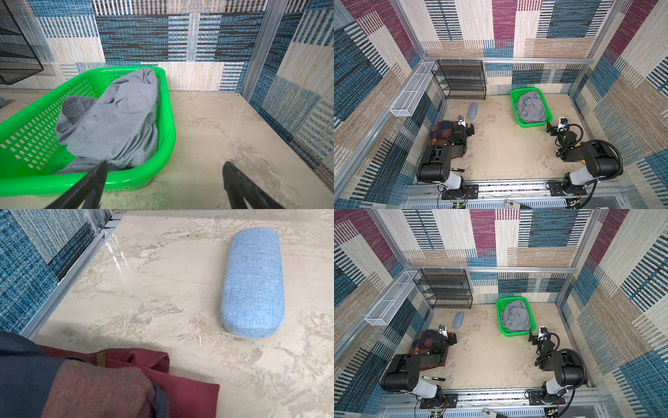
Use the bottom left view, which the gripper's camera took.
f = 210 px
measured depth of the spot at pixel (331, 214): 30.2 cm
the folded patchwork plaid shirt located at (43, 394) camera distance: 11.5 cm
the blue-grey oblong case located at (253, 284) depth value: 19.5 cm
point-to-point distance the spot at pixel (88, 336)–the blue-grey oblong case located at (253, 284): 18.1 cm
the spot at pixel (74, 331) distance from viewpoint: 25.3 cm
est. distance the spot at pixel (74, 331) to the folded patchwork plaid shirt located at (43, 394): 14.5 cm
